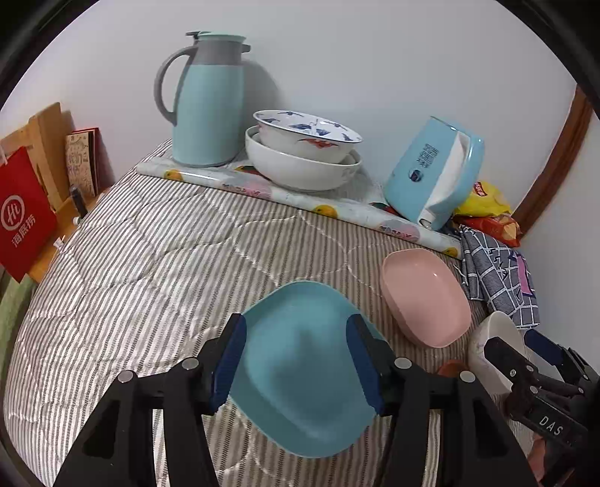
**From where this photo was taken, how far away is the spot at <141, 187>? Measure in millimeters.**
298

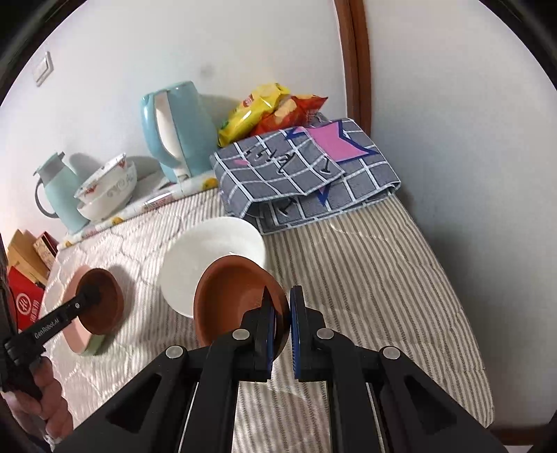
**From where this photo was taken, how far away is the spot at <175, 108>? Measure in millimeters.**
303

